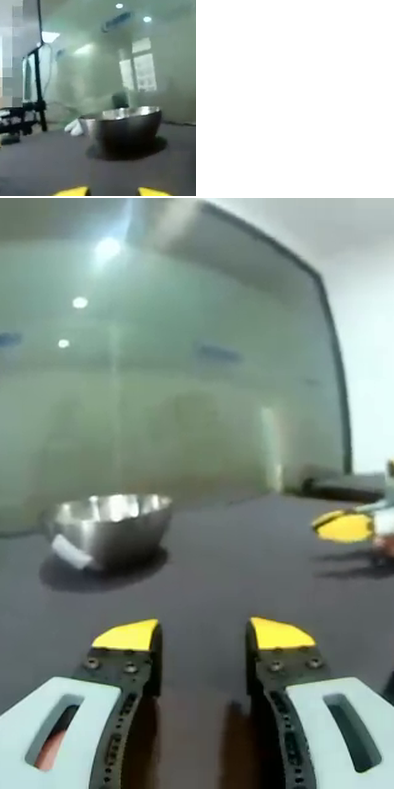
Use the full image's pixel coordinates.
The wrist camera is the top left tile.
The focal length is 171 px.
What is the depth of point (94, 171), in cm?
30.3
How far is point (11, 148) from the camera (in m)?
0.551
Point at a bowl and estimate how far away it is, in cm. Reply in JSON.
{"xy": [126, 129], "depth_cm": 31.3}
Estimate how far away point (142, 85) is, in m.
0.796
